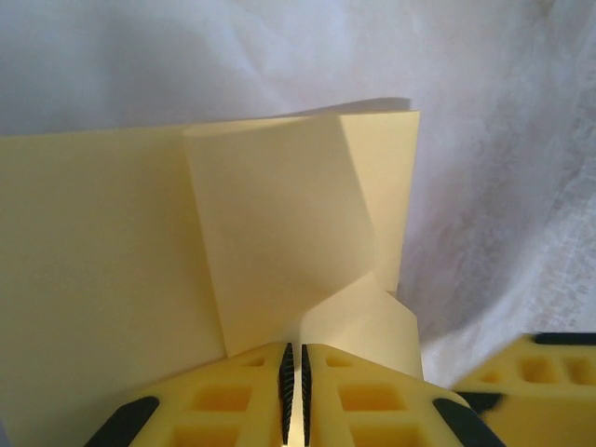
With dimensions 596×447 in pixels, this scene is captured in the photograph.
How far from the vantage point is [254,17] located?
64mm

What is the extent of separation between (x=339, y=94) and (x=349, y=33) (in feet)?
0.041

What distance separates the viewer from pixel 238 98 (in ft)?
0.217

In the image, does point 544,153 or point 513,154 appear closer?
point 513,154

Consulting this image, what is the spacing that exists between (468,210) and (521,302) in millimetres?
114

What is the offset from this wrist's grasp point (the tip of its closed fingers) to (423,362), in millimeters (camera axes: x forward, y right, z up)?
(55, 53, -21)

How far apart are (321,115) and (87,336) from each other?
6.1 centimetres

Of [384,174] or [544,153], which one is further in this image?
[544,153]

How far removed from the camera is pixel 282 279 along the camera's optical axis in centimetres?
8.3

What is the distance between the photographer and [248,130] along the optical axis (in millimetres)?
68

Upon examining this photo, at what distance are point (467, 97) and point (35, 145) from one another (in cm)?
11.6

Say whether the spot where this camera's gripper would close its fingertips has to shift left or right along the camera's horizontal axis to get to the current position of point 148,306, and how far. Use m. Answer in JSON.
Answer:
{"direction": "left", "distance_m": 0.026}

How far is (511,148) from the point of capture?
0.480 ft

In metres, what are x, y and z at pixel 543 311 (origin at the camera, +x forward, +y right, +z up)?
(0.253, 0.175, -0.059)

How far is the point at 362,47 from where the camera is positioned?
8.1 centimetres

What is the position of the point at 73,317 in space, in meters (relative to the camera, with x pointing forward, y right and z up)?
(0.058, -0.035, -0.014)

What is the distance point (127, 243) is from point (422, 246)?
0.309ft

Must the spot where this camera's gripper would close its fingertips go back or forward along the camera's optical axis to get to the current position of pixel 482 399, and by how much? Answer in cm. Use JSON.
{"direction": "forward", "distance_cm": 1.9}

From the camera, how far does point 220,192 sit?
6.7 centimetres

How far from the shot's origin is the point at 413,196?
0.363ft

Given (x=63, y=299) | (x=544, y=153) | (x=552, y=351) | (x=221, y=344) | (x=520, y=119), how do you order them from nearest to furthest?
(x=63, y=299)
(x=221, y=344)
(x=552, y=351)
(x=520, y=119)
(x=544, y=153)

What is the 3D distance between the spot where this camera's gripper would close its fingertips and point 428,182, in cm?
6.7

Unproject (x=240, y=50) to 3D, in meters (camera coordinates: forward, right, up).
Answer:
(0.064, -0.009, 0.031)

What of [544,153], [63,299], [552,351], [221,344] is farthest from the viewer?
[544,153]

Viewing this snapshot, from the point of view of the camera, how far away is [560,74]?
15.7 cm

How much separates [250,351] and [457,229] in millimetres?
92

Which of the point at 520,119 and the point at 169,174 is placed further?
the point at 520,119
